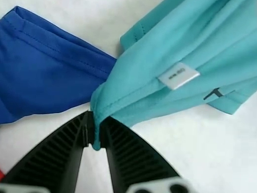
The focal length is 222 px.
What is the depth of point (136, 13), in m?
0.172
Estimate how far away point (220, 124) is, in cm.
18.3
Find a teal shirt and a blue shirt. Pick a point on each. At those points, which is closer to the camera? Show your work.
Teal shirt: pixel (186, 53), depth ~ 13.0 cm
Blue shirt: pixel (13, 67), depth ~ 18.4 cm
Depths: 13.0 < 18.4
Closer to the camera: teal shirt
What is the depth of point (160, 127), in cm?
19.1
